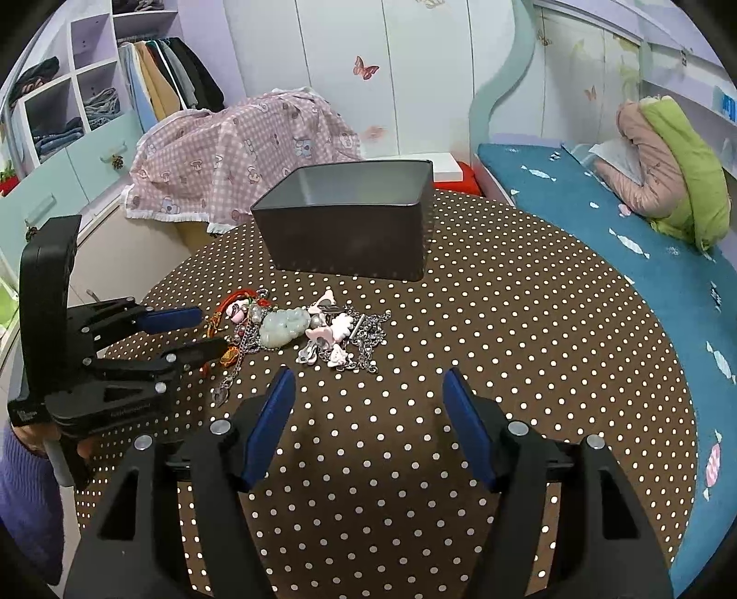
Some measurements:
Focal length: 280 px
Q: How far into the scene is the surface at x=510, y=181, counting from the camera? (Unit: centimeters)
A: Somewhere near 92.3 centimeters.
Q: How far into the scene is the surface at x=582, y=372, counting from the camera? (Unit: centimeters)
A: Somewhere near 14.3 centimeters.
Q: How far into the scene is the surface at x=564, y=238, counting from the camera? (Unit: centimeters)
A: Somewhere near 23.8 centimeters.
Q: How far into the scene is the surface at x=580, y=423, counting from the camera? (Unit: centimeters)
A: Somewhere near 12.2 centimeters.
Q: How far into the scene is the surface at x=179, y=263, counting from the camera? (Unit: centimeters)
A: Somewhere near 94.8 centimeters.
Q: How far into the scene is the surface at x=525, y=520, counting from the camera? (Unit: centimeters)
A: Somewhere near 3.9 centimeters.
